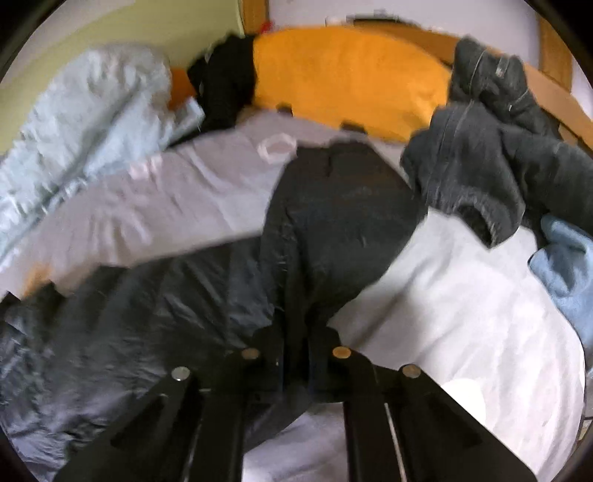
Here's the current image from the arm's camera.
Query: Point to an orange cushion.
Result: (x=348, y=78)
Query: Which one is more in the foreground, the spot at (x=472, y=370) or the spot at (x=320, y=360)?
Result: the spot at (x=320, y=360)
